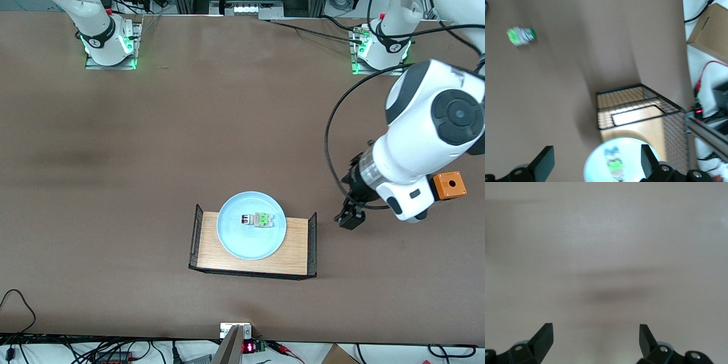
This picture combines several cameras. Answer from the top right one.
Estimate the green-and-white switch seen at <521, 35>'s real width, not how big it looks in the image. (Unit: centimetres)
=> Maybe 5.0 centimetres.
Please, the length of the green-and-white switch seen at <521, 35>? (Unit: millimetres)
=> Roughly 70 millimetres at its longest.
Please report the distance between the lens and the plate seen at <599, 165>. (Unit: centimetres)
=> It's 34.7 centimetres away.
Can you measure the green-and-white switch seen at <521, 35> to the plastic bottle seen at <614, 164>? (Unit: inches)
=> 16.4 inches or so.
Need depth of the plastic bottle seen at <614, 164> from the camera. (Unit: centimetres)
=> 34.8 centimetres, roughly.
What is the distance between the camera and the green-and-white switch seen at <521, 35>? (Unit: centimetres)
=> Close to 40.2 centimetres.
